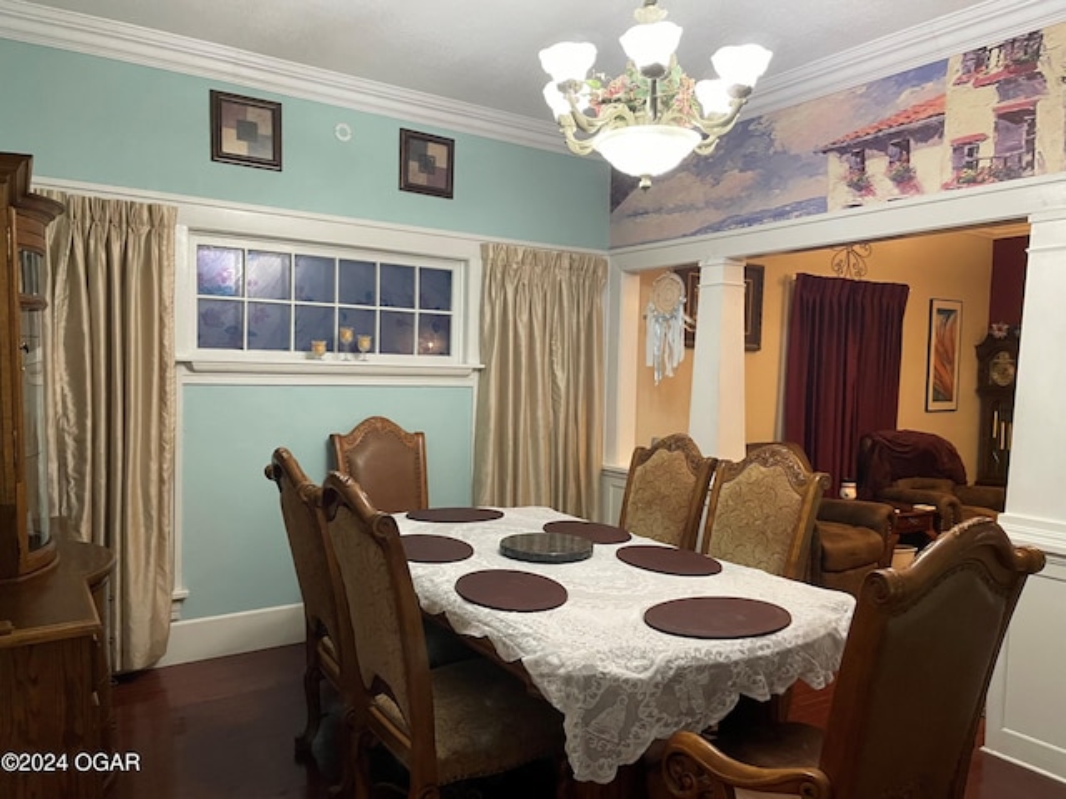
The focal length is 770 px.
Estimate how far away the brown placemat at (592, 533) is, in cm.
296.7
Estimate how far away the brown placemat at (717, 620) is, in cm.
194.8
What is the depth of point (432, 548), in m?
2.586
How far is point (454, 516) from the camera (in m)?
3.201
